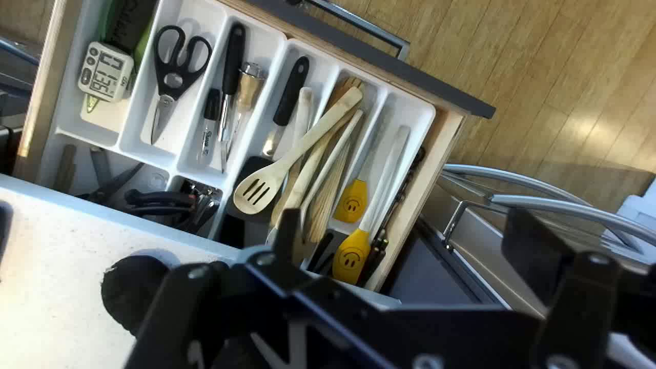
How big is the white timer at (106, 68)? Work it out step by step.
Real size ≈ 8.3 cm
Endpoints: (97, 97), (113, 47)
Size in pixels = √((113 - 97)² + (97 - 47)²) = 52 px
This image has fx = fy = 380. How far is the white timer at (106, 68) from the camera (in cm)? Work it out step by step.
Depth = focal length × real size / size in pixels = 380 × 8.3 / 52 = 60.7 cm
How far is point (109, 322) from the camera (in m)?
0.570
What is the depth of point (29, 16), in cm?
130.6
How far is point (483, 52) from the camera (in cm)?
145.3
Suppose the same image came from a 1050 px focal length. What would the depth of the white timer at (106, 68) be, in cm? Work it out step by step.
Depth = focal length × real size / size in pixels = 1050 × 8.3 / 52 = 167.6 cm
